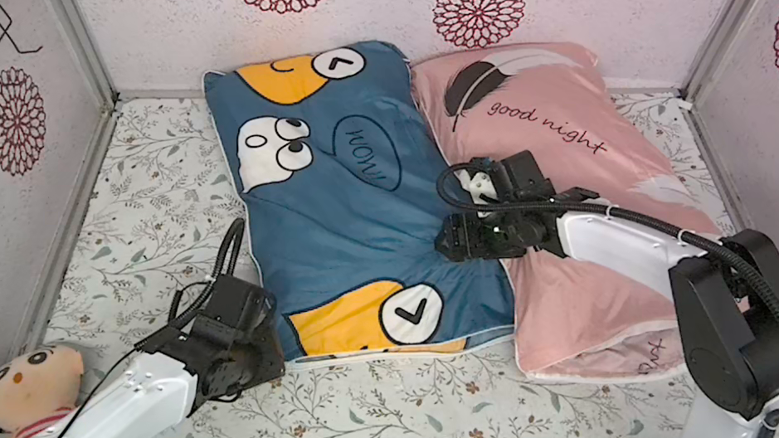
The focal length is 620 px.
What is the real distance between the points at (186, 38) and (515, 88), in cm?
62.0
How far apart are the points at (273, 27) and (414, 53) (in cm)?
27.9
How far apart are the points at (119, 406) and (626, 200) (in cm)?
71.2
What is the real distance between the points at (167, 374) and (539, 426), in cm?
51.7
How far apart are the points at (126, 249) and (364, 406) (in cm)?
46.8
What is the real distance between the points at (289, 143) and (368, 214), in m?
0.199
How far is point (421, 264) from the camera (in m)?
0.917
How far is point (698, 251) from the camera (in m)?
0.537
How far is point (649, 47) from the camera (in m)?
1.220
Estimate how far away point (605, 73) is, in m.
1.261
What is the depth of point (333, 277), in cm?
91.5
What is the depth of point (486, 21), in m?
1.170
